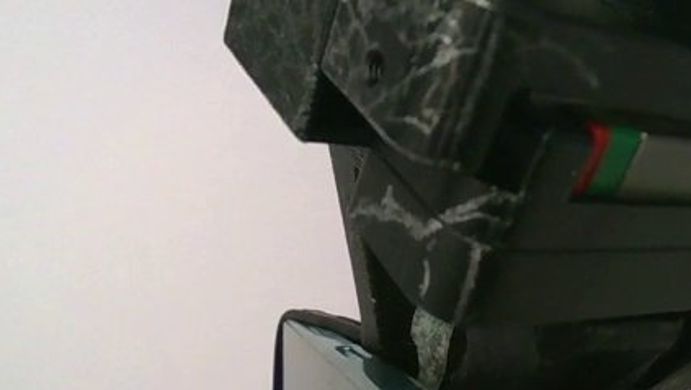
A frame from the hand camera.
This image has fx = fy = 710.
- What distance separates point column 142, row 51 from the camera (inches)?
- It's 17 inches away.
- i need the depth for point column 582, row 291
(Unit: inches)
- Its depth is about 3 inches.
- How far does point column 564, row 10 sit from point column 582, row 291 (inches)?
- Straight line: 1 inch.
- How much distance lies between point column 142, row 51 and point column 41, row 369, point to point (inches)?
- It comes to 8 inches.
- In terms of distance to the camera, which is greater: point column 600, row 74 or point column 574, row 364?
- I'd go with point column 574, row 364.
